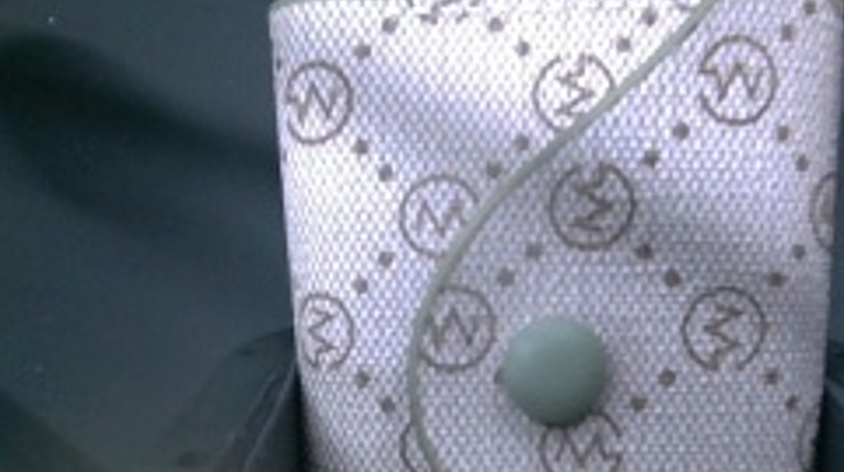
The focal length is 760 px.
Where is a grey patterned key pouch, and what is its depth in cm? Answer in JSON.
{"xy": [569, 351], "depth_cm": 7.5}
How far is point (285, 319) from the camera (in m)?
0.140
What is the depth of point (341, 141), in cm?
7.7
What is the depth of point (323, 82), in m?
0.076
